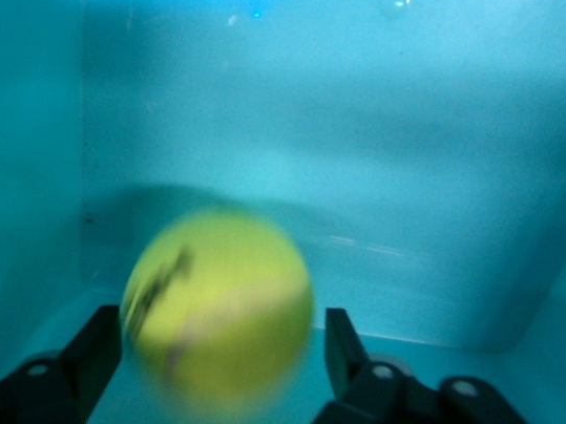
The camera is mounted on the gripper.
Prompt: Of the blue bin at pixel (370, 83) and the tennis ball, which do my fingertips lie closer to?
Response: the tennis ball

